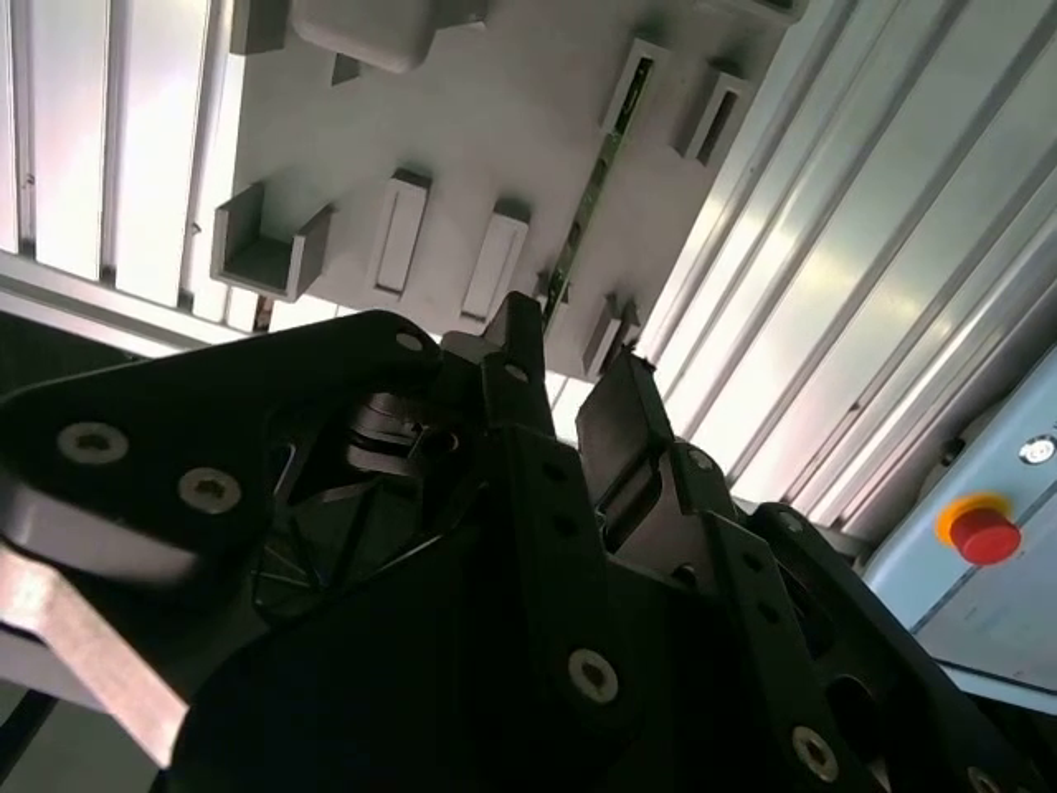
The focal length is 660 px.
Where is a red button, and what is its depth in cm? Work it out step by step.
Pixel: (985, 537)
Edge pixels: (985, 509), (985, 564)
Span in the image = 564 − 509 = 55 px
Physical span ≈ 2.9 cm
Distance from the camera = focal length × physical span ÷ span in the image = 660 × 2.9 ÷ 55 = 34.8 cm
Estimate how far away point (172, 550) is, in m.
0.061
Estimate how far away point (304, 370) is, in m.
0.091
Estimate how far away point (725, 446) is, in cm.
37.8
